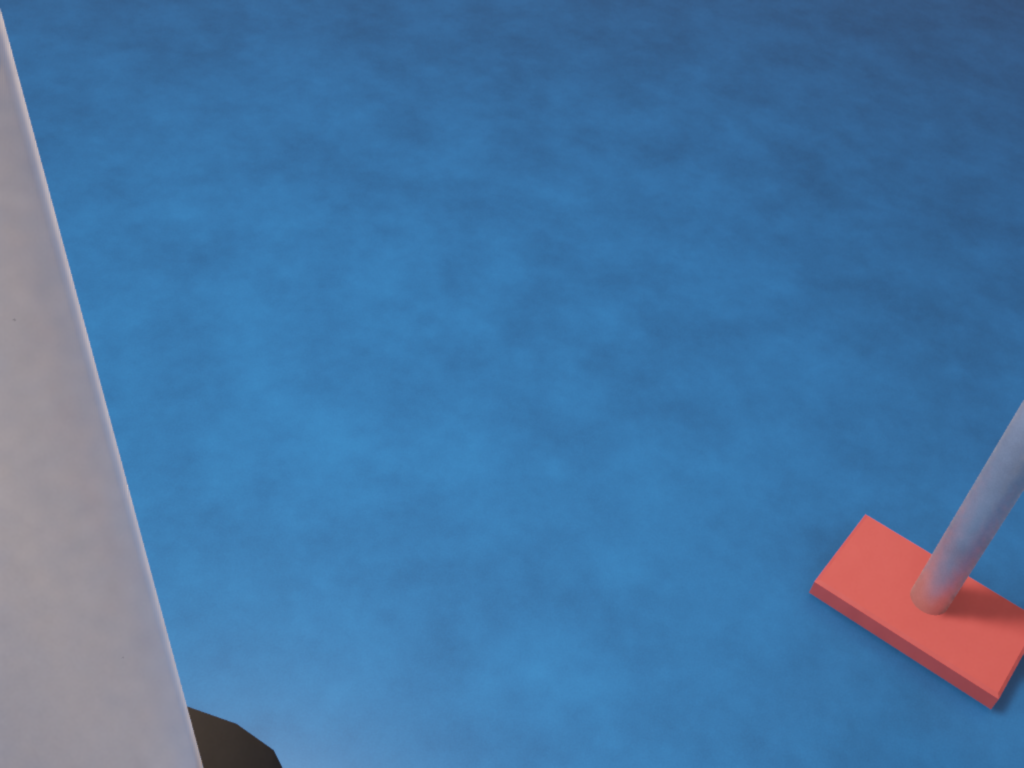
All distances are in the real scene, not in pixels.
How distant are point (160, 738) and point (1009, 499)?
467mm

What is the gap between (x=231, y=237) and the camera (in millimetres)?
900

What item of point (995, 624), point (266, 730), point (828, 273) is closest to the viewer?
point (266, 730)

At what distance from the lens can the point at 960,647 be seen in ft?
2.263

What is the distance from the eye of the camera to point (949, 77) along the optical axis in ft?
3.989

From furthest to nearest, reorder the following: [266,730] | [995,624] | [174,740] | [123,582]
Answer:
[995,624], [266,730], [174,740], [123,582]

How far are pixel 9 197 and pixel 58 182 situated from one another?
0.766 meters

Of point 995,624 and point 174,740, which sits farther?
point 995,624

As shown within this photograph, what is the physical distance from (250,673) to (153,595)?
1.087 feet

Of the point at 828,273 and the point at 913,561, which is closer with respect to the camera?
the point at 913,561

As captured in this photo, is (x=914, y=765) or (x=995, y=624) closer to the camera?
(x=914, y=765)

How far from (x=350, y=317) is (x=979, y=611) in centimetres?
45.7

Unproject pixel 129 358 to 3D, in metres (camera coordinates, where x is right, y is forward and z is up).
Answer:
(-0.256, 0.798, 0.017)

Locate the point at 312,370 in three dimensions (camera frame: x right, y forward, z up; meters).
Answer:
(-0.136, 0.810, 0.009)

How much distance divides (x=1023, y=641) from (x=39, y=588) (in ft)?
1.978

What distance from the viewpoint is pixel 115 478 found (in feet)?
0.919

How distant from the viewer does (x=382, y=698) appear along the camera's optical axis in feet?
2.099

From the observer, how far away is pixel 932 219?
102.8cm

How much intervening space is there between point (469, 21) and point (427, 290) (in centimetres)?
41.7

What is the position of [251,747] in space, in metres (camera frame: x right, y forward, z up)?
(-0.099, 0.453, -0.138)

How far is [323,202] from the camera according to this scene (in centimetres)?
94.5

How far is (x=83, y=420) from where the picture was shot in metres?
0.258

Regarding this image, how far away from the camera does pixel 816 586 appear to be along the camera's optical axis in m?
0.715
